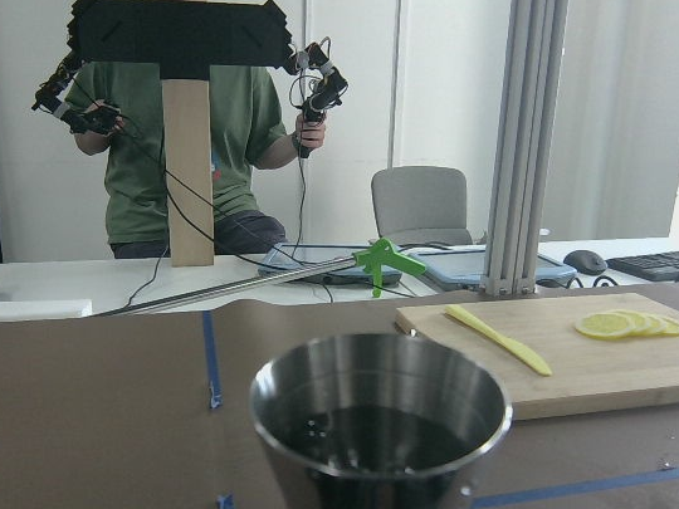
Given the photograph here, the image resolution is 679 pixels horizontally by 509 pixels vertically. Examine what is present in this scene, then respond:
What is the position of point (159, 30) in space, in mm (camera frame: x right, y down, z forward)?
(-358, -443, 1162)

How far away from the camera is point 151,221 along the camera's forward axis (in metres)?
1.53

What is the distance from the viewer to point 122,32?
1150 millimetres

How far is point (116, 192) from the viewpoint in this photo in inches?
62.30

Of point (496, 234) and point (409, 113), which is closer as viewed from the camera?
point (496, 234)

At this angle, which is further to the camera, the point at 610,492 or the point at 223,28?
the point at 223,28

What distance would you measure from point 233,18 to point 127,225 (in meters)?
0.64

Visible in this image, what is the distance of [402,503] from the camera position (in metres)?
0.16

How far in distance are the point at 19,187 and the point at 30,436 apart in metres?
2.18

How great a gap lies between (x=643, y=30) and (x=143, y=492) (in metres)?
2.69

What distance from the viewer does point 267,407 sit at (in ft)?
0.64

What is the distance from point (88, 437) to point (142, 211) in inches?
46.64

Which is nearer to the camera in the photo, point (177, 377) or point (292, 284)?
point (177, 377)

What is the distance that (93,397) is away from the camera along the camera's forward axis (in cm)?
48.8

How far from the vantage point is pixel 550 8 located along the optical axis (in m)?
0.70

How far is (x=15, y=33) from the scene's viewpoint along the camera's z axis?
2.18 meters

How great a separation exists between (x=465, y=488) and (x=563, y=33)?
67.6cm

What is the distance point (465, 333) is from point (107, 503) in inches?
14.84

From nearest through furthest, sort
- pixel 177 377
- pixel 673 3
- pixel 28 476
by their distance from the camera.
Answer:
1. pixel 28 476
2. pixel 177 377
3. pixel 673 3

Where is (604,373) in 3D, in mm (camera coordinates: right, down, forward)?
(234, 106, 520)

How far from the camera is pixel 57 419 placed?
1.485ft

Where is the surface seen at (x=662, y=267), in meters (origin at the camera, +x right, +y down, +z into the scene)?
(0.712, 0.028, 1.307)

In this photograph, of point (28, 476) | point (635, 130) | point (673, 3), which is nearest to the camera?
point (28, 476)
